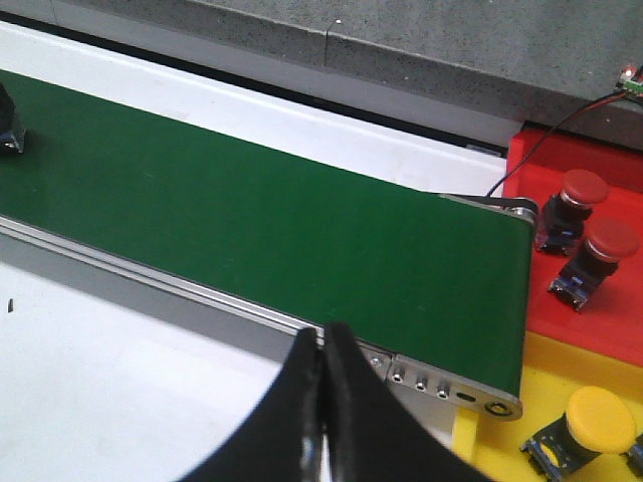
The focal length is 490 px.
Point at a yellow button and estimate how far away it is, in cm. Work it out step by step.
Pixel: (601, 424)
Edges: (567, 420), (633, 420)
Size in the image = 633 − 567 = 66 px
Actual size ≈ 3.6 cm
Distance = focal length × actual size ÷ size in the image = 490 × 3.6 ÷ 66 = 26.7 cm
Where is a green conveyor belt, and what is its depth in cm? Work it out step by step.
Pixel: (315, 241)
Edges: (28, 134), (524, 310)
Size in the image = √((524 − 28)² + (310 − 134)²) = 526 px
Actual size ≈ 41.2 cm
Distance = focal length × actual size ÷ size in the image = 490 × 41.2 ÷ 526 = 38.4 cm
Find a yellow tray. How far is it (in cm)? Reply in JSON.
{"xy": [557, 369], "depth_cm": 37.5}
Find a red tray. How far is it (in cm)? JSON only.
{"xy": [608, 326], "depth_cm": 40.7}
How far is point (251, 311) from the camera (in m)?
0.326
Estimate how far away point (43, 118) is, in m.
0.433
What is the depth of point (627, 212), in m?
0.498
